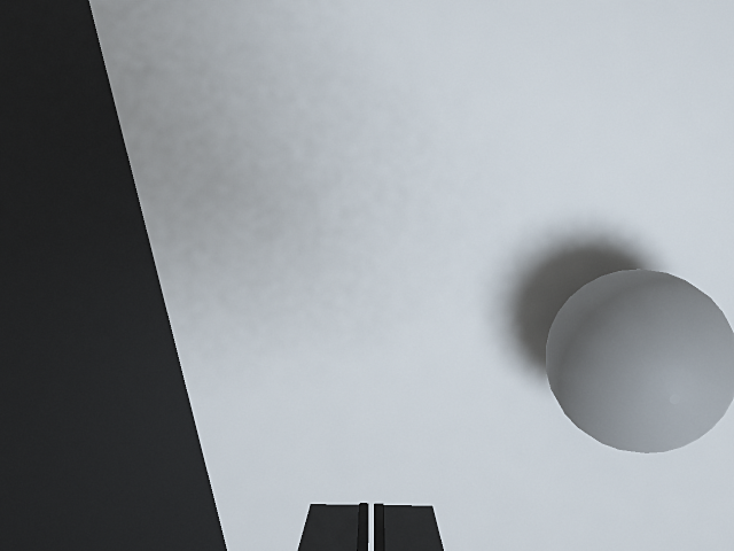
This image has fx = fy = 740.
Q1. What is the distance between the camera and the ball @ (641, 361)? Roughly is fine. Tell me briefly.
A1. Roughly 6 in from the viewpoint.

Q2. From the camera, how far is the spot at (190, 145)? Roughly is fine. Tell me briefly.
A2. Roughly 7 in from the viewpoint.

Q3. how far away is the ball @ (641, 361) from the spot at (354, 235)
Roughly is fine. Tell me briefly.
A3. Roughly 3 in.

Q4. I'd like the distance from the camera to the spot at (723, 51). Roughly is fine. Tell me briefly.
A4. It's about 6 in away.

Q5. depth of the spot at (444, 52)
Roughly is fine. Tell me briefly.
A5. Close to 6 in.

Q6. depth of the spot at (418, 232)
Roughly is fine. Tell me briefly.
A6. 7 in.

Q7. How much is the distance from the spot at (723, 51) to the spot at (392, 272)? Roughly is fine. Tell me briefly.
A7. That's roughly 4 in.

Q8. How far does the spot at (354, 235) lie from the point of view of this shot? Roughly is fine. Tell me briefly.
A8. I'd say 7 in.

